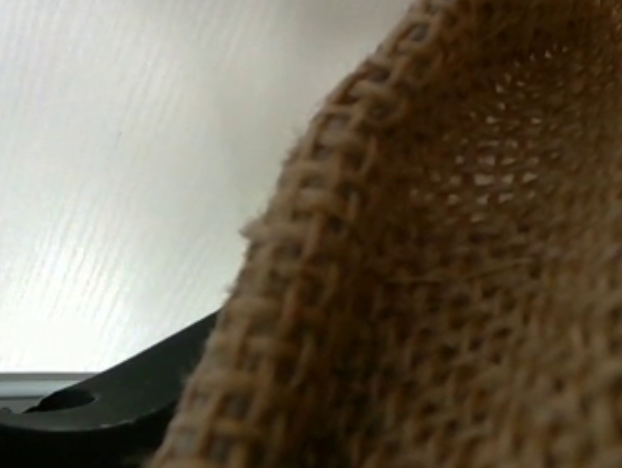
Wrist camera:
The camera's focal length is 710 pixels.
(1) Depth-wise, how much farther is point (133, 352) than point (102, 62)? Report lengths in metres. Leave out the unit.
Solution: 0.105
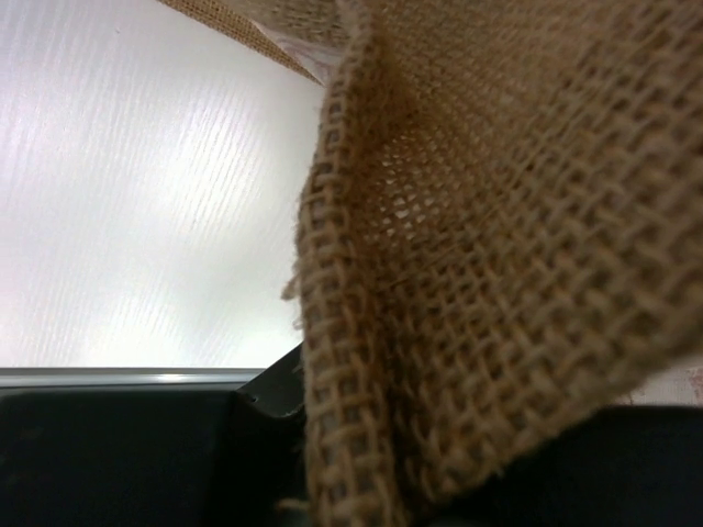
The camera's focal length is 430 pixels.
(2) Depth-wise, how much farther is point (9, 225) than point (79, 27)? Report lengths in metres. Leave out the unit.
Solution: 0.034
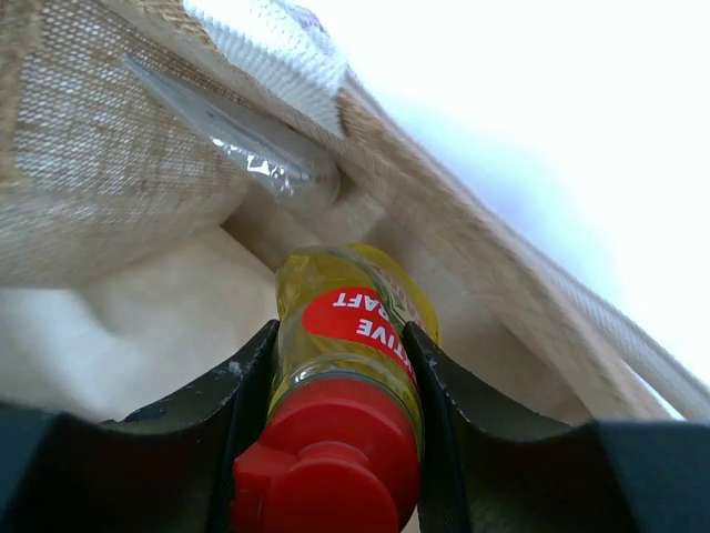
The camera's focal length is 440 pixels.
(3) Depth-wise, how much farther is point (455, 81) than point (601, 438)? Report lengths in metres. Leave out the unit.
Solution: 0.292
